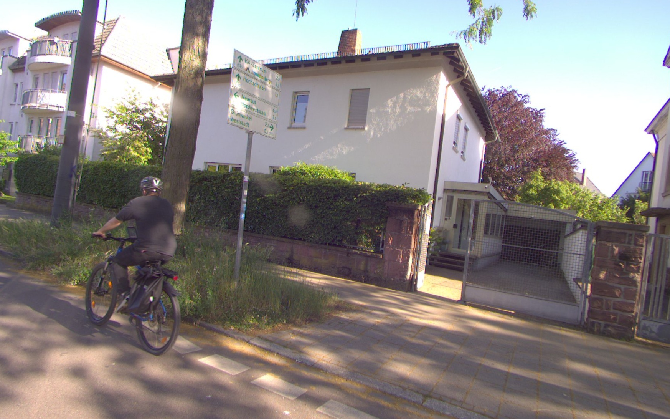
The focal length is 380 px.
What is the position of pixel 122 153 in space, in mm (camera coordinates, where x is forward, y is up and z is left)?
(18687, 2631, 10282)

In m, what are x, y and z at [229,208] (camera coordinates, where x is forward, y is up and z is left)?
(10.36, 0.01, 2.86)

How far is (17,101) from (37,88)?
4.30 metres

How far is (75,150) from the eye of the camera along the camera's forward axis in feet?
29.2

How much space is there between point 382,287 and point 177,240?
16.8ft

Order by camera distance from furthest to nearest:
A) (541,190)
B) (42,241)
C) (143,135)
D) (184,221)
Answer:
(541,190), (143,135), (42,241), (184,221)

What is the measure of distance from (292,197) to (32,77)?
87.1ft

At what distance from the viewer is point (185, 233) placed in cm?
400

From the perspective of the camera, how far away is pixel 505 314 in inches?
274

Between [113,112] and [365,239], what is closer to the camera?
[365,239]

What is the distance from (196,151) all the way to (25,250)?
399cm

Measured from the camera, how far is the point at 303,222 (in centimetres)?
920

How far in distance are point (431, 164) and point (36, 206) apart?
1582 cm

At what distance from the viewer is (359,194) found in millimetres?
8494

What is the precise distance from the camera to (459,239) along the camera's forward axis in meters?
16.1

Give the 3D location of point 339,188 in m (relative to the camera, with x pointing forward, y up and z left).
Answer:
(8.73, 0.45, -0.11)

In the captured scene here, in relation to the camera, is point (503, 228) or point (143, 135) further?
point (503, 228)

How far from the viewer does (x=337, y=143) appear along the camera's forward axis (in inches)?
579

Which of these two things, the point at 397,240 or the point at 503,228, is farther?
the point at 503,228

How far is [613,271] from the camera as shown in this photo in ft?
20.0

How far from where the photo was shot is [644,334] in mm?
5979

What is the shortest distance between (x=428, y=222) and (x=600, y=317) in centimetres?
352

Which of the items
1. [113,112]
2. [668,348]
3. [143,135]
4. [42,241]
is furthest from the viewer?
[113,112]
